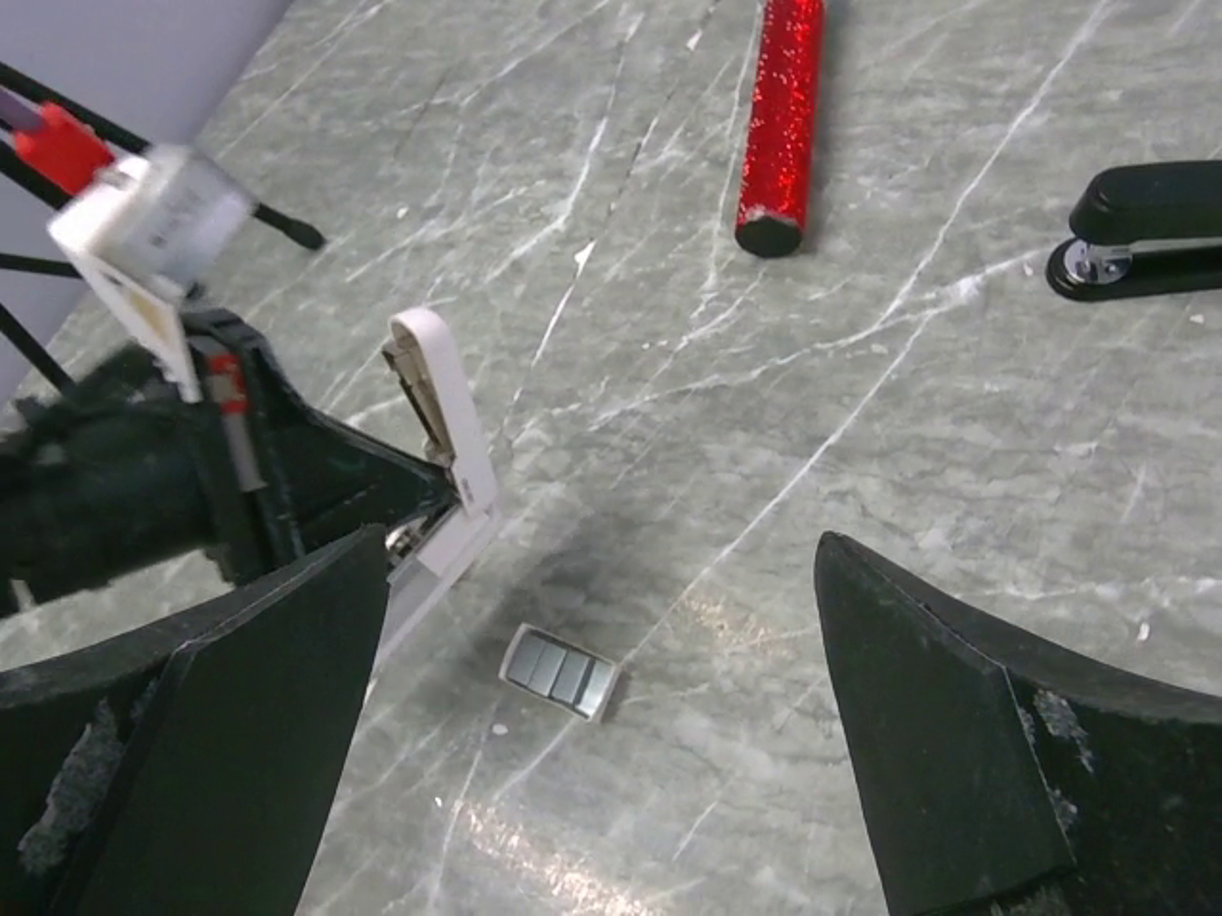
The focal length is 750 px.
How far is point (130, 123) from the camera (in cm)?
72.3
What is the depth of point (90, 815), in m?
0.068
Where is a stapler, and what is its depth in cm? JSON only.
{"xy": [1148, 220], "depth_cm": 32.2}
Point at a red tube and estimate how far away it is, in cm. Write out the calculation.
Location: (770, 224)
Opposite edges: (750, 123), (815, 131)
Span in pixels = sqrt((815 - 750)^2 + (131 - 123)^2) = 65 px
Real span ≈ 3.8 cm
Distance from the camera = focal length * real span / span in pixels = 750 * 3.8 / 65 = 43.8 cm
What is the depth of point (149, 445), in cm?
24.7
